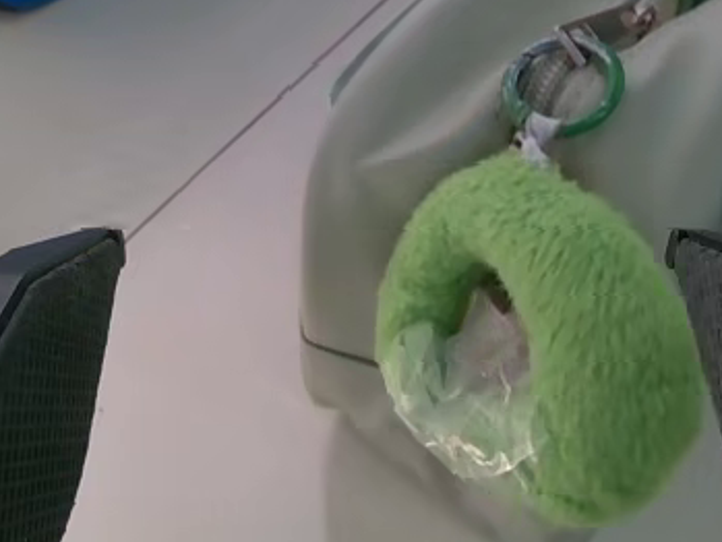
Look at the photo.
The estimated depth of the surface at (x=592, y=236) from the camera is 12 cm.
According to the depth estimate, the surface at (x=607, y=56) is 15 cm from the camera.
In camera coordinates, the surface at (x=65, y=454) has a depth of 8 cm.
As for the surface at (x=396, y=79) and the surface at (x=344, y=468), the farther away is the surface at (x=344, y=468).
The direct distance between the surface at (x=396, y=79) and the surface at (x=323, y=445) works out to 12 cm.
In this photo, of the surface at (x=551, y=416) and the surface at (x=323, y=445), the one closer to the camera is the surface at (x=551, y=416).
